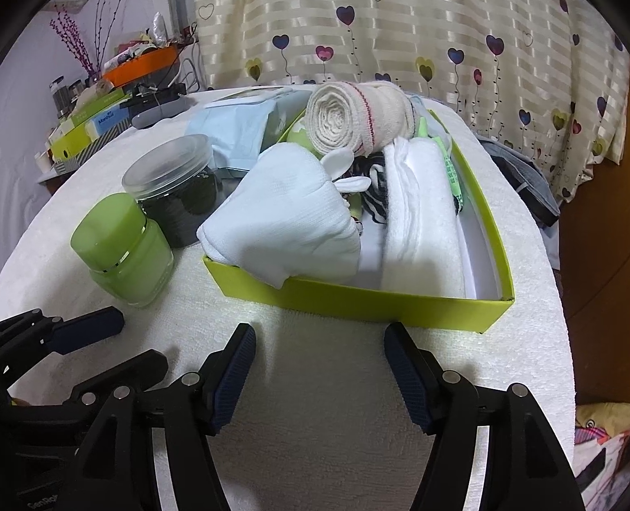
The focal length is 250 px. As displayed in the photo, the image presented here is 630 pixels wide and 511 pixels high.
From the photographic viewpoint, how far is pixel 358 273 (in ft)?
0.458

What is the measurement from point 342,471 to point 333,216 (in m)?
0.108

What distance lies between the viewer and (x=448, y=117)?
0.344 metres

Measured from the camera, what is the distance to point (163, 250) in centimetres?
14.0

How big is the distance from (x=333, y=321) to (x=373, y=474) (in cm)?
8.0

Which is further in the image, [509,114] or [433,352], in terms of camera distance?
[509,114]

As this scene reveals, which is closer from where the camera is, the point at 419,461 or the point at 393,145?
the point at 419,461

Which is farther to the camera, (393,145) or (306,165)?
(393,145)

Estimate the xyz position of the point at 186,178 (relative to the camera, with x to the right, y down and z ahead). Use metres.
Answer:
(-0.078, -0.048, 0.134)

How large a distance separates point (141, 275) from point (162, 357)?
52mm

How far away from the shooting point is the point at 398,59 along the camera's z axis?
0.489 m

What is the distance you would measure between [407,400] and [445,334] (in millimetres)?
52

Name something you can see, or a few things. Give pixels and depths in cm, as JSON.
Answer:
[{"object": "bundled white sock", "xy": [287, 220], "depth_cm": 9.0}, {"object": "lime-green box", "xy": [360, 305], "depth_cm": 11.1}, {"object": "folded white towel", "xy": [422, 220], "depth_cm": 11.5}, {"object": "rolled cream cloth", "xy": [352, 117], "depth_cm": 11.0}]

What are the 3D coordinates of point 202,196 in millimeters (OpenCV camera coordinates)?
(-75, -40, 153)

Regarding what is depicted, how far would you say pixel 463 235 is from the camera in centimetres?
15.6

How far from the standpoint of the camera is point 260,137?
17.5 centimetres

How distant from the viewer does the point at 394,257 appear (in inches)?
4.49

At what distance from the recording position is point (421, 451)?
0.079 meters
